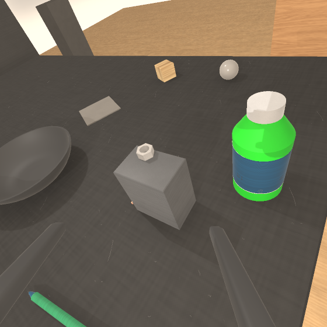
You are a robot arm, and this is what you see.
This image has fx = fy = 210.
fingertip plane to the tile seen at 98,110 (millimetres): 415
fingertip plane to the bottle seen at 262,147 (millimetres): 103
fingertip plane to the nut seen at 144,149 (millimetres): 141
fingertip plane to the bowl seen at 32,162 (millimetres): 303
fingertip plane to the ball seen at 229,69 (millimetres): 369
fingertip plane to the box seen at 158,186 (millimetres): 98
